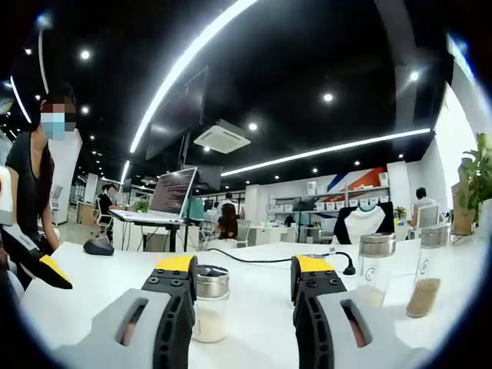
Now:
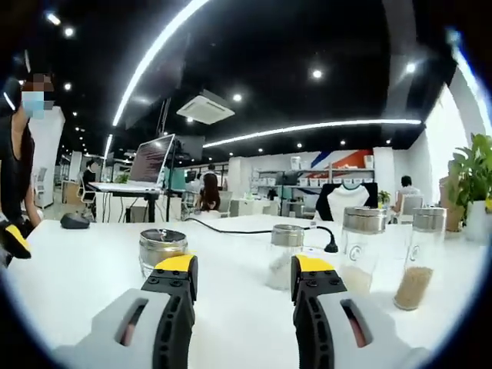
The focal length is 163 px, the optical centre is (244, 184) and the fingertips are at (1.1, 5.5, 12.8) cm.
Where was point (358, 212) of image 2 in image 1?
[371, 240]
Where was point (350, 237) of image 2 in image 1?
[366, 260]
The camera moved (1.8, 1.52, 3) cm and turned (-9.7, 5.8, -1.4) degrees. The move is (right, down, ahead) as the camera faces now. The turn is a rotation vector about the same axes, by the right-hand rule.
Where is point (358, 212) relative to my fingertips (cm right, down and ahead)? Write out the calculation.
Same point in image 1: (371, 240)
Lens distortion: too large to triangulate
Depth ≈ 13.3 cm
Right of the camera ≈ 11.5 cm
Down from the camera ≈ 2.8 cm
From the fingertips = (right, down, depth) − fingertips = (11.5, 2.8, 13.3) − (1.1, 5.5, 12.8) = (10.4, -2.7, 0.5) cm
Between the fingers? no
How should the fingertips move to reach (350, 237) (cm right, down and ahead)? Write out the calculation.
Same point in image 1: (366, 260)
Lens distortion: too large to triangulate
Depth ≈ 13.5 cm
Right of the camera ≈ 11.0 cm
Down from the camera ≈ 5.4 cm
From the fingertips = (right, down, depth) − fingertips = (11.0, 5.4, 13.5) − (1.1, 5.5, 12.8) = (9.9, -0.1, 0.7) cm
Between the fingers? no
